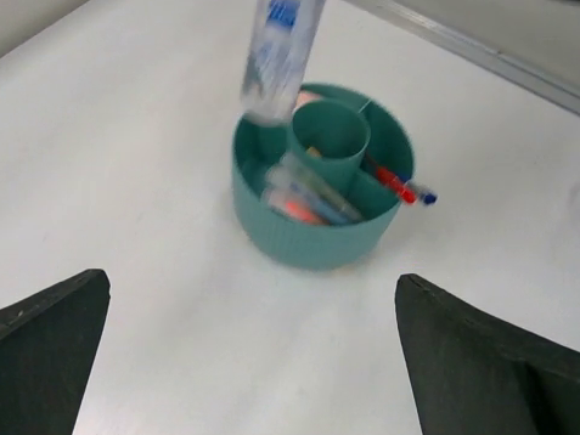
Q: Find the depth of the surface at (118, 422). Answer in a sentence.
A: It's roughly 13.8 inches from the lens.
Q: Distance of the surface at (362, 101) from camera < 10 inches? Write 1 for yes and 0 for no.
A: 0
Q: Tell me the distance from the viewpoint to the surface at (100, 180). Tell me briefly.
A: Approximately 18.0 inches.
Q: From the camera, how far is the surface at (131, 246)? Tell me briefly.
A: Close to 16.7 inches.
Q: What depth does the camera see the surface at (125, 246) at? Answer in a sentence.
A: It's roughly 16.7 inches from the lens.
Q: The surface at (189, 369) — depth? Answer in a sentence.
A: It's roughly 14.8 inches from the lens.
